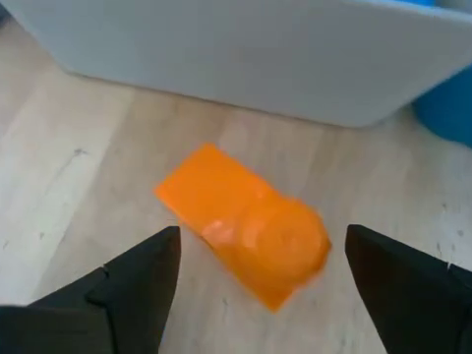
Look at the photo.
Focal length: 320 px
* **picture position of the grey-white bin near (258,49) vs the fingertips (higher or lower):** higher
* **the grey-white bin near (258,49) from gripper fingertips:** 6 centimetres
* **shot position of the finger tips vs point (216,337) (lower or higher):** higher
